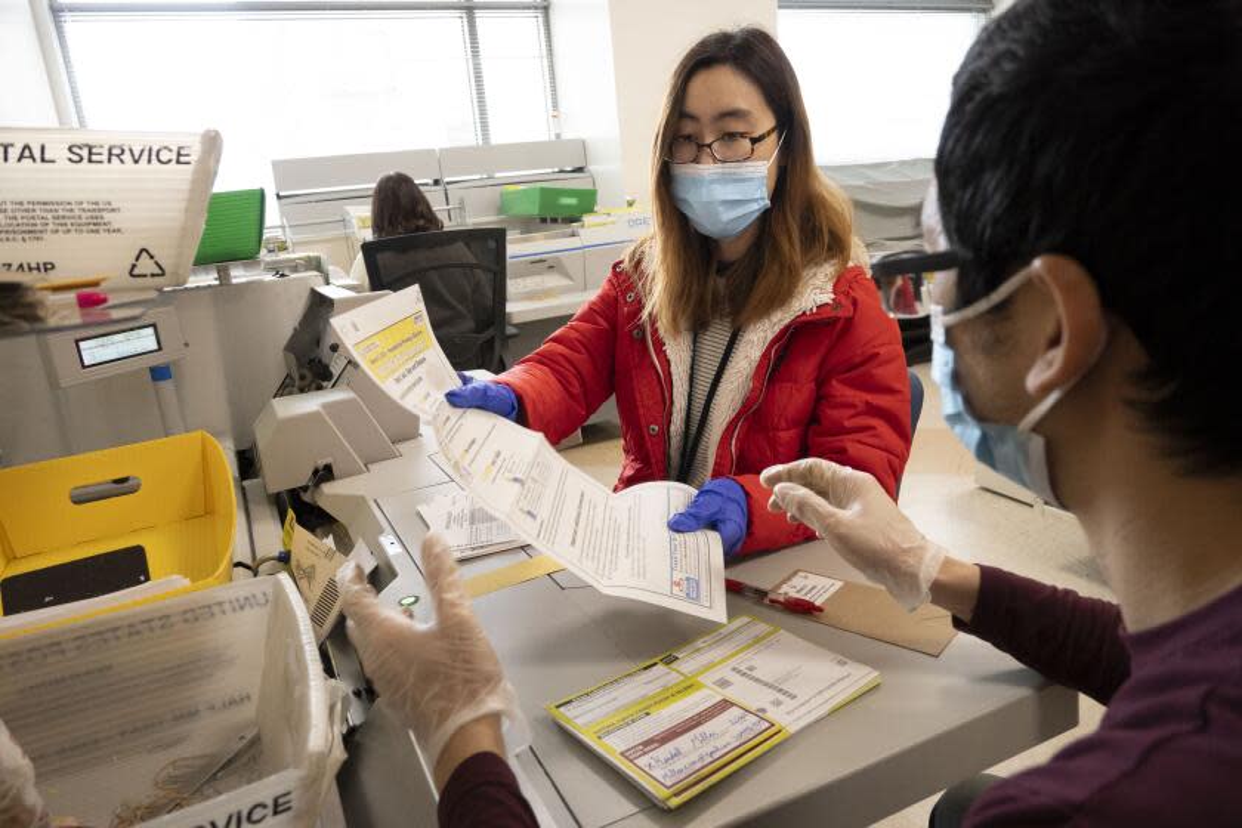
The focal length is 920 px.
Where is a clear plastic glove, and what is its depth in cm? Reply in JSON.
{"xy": [429, 655], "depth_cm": 62.0}
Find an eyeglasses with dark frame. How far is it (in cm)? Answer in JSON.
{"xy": [717, 148], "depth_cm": 109.5}
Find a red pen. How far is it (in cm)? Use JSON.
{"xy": [774, 599], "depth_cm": 81.3}
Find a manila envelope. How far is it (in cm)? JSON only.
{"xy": [884, 618], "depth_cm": 77.6}
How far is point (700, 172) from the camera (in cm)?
108.7
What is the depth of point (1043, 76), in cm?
48.6
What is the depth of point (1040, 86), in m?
0.486
